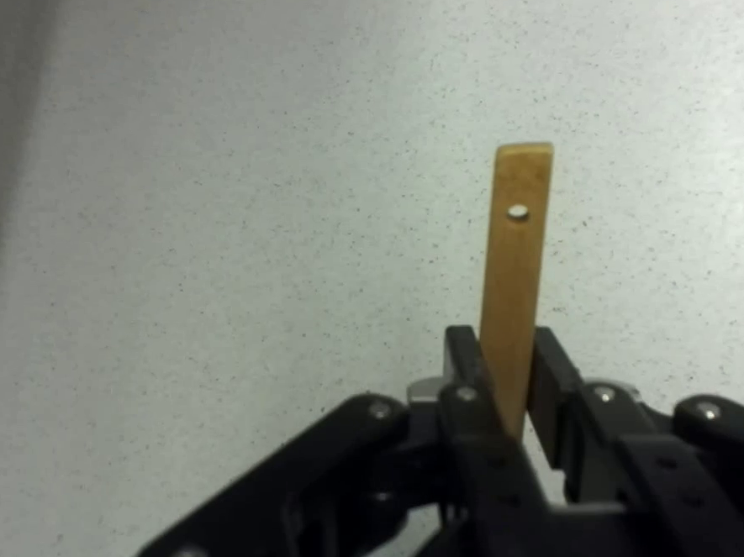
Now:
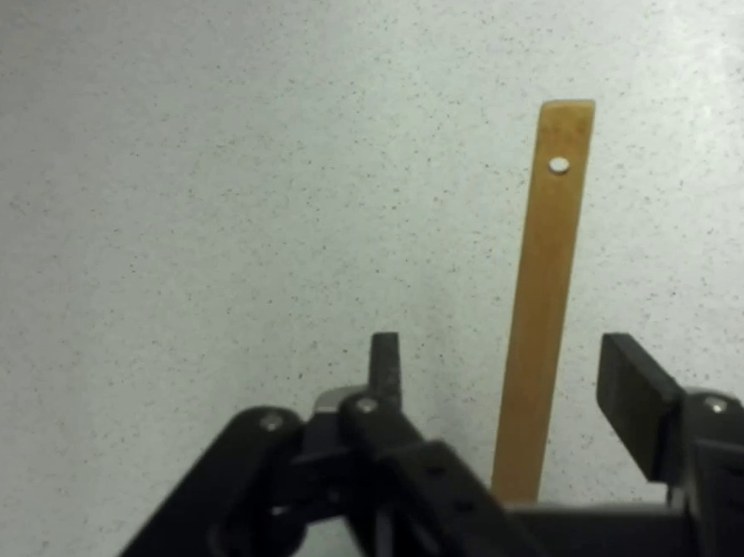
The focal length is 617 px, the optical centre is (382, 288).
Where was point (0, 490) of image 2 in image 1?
[27, 479]
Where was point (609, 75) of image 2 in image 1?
[649, 163]
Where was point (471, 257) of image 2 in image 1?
hidden
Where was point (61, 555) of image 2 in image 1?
[73, 550]
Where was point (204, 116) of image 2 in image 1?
[267, 156]
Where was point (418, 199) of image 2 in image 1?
[454, 256]
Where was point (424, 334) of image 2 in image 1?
hidden
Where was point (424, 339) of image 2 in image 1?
hidden
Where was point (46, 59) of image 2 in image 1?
[132, 88]
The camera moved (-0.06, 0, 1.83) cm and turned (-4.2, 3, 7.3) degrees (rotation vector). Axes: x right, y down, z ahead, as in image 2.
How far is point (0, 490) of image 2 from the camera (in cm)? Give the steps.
In image 1: (27, 479)
Lens distortion: small
With the camera's turn undone = (27, 479) rotated by (4.2, -3, -7.3) degrees = (16, 481)
Disparity in x = 16 - 0 = 16 px
Pixels from centre = 16 - 382 = -366 px
Depth = (focal length * move right - pixels from centre * move ahead) / disparity = (617 * (-0.06) - (-366) * 1.83) / 16 = (-37.02 - (-669.78)) / 16 = 632.76 / 16 = 39.5 cm
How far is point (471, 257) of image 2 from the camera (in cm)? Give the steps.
In image 1: hidden, so can't triangulate
Depth by eye ≈ 32.4 cm
